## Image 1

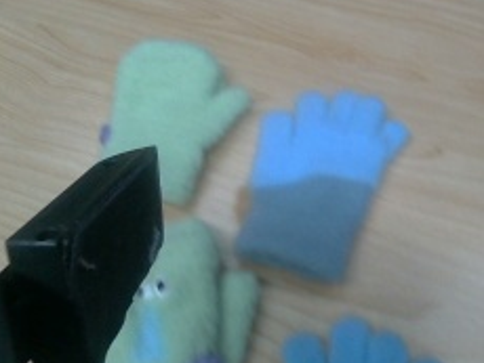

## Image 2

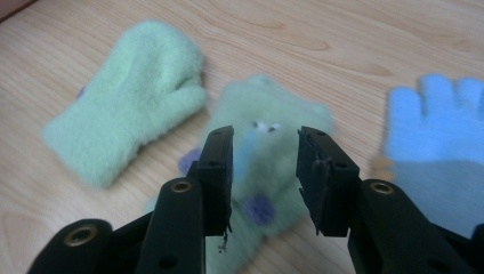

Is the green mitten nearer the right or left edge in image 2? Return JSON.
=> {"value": "left"}
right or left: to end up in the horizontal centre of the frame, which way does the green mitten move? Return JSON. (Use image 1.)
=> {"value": "right"}
